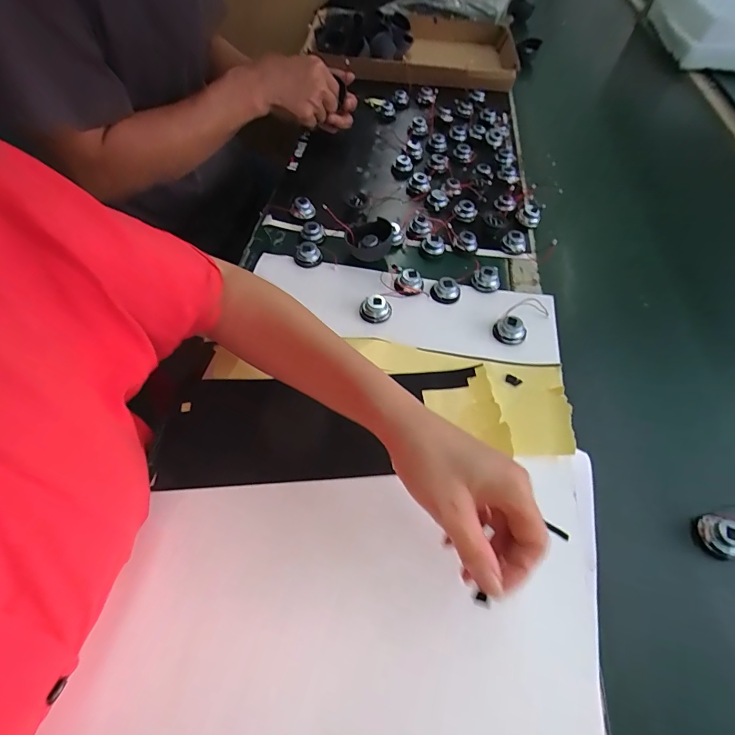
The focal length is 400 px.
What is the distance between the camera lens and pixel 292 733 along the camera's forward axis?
1.009ft

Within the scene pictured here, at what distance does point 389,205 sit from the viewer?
596 mm

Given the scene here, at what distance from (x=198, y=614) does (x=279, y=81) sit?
64.1 cm

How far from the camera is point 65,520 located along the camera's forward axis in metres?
0.213

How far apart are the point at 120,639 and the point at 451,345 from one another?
39.7 cm

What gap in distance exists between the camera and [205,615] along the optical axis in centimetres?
33.7

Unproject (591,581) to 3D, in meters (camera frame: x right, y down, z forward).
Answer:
(0.182, 0.174, 0.326)

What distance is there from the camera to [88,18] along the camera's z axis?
453mm

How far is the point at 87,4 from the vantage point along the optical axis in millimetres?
448

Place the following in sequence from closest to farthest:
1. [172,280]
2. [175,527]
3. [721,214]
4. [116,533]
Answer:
[116,533] → [172,280] → [175,527] → [721,214]

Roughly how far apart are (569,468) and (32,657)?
1.299 ft

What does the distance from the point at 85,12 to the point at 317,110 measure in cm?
28.6

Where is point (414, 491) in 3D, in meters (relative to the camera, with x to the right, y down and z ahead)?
(0.030, 0.080, 0.259)

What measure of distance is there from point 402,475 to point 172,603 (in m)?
0.234

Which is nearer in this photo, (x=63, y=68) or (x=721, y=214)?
(x=63, y=68)

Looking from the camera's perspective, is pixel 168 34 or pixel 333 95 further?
pixel 333 95

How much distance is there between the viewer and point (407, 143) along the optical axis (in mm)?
694

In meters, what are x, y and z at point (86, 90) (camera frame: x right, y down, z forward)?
(-0.328, -0.323, 0.469)

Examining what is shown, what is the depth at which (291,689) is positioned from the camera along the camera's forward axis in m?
0.324

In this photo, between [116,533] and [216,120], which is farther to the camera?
[216,120]

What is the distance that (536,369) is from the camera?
435 millimetres

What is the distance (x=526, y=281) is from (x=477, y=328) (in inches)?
4.43

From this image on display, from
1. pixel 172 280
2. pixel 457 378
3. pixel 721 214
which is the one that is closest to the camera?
pixel 172 280
